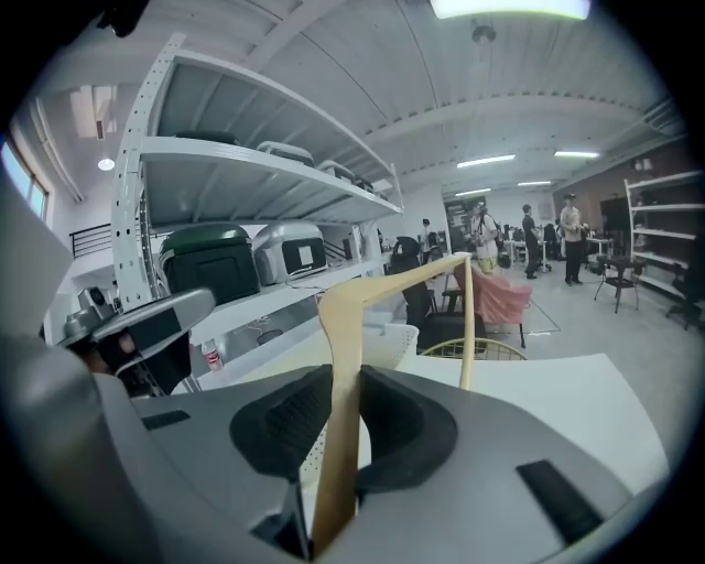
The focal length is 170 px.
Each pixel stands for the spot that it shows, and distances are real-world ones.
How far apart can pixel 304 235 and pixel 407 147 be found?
122.30 inches

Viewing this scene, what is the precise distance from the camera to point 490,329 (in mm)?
1521

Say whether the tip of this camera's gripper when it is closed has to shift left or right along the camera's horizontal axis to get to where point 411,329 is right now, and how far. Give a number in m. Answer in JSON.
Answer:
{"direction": "right", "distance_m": 0.144}

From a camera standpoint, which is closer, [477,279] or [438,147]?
[477,279]

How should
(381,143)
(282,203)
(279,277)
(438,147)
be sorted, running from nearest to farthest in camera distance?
(279,277) < (282,203) < (381,143) < (438,147)

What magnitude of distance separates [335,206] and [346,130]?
19.25 inches

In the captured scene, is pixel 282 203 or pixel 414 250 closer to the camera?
pixel 282 203

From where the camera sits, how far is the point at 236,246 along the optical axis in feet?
1.44

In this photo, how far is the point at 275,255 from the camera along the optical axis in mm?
612

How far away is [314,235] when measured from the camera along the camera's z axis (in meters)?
0.74

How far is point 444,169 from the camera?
10.717 ft

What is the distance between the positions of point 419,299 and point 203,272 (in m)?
1.19

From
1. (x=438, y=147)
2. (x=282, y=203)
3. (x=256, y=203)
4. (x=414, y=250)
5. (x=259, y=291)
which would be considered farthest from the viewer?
(x=438, y=147)

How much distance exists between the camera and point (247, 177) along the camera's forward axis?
47.4cm

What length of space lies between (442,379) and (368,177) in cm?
180.6

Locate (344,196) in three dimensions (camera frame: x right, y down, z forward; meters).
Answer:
(-0.036, -0.523, 0.924)

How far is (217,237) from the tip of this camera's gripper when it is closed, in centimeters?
50.4

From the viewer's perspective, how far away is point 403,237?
1141 millimetres

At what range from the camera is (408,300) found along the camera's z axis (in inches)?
42.69

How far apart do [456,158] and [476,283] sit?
3.46m

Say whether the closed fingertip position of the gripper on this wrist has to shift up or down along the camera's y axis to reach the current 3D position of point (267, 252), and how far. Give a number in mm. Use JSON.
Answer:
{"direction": "up", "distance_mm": 175}

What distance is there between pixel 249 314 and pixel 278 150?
692 mm

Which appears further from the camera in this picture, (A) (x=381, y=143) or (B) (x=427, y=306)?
(A) (x=381, y=143)

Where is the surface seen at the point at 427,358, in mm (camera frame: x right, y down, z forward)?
(225, 216, 433)

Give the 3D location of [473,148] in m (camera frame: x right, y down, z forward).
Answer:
(2.470, -2.740, 2.321)

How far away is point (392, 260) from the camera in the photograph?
3.432 feet

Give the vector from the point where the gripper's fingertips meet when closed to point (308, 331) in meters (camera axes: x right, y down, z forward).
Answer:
(-0.273, 0.265, 0.980)
